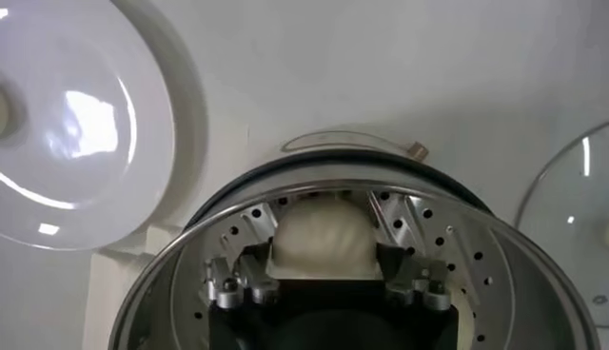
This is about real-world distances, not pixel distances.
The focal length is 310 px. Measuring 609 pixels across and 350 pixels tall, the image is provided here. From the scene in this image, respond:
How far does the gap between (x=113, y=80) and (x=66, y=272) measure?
0.919 feet

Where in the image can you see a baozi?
[321,238]

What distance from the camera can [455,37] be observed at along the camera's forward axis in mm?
327

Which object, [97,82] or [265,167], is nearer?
[265,167]

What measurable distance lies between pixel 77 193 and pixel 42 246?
94mm

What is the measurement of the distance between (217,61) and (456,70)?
26.1 centimetres

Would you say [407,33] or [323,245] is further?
[407,33]

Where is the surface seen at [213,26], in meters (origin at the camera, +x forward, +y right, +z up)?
(0.331, -0.101, 0.160)

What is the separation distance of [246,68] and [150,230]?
19.4 cm

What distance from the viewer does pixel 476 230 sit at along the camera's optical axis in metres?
0.234

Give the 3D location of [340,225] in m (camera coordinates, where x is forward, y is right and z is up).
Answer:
(0.223, 0.023, -0.035)

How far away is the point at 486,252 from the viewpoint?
238mm

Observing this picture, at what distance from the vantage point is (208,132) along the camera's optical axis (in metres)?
0.364

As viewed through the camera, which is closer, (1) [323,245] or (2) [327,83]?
(1) [323,245]

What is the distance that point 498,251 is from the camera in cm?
23.6

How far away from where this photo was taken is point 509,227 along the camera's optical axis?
156 millimetres

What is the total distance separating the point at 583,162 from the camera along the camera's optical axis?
359mm

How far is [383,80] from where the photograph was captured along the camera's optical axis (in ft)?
1.121
